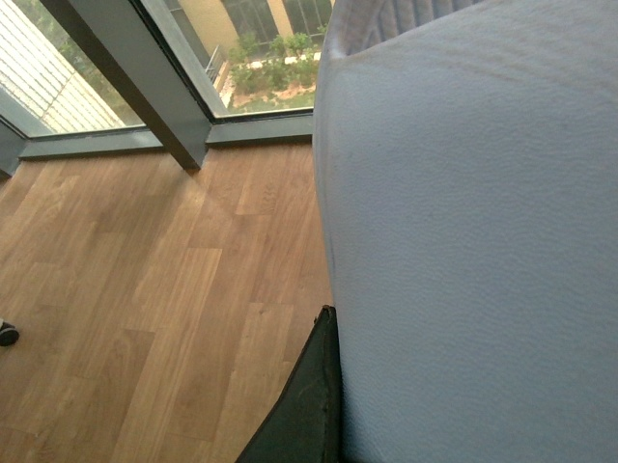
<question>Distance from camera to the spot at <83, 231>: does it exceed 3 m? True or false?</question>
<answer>False</answer>
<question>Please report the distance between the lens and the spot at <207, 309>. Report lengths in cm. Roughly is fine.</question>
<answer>Approximately 94 cm</answer>
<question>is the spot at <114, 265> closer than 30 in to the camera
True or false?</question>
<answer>False</answer>
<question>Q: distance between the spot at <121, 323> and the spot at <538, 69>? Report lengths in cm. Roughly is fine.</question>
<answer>Approximately 108 cm</answer>
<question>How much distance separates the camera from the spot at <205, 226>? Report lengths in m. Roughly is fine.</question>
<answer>Approximately 1.08 m</answer>
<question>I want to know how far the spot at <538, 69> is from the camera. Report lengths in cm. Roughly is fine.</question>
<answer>Approximately 10 cm</answer>
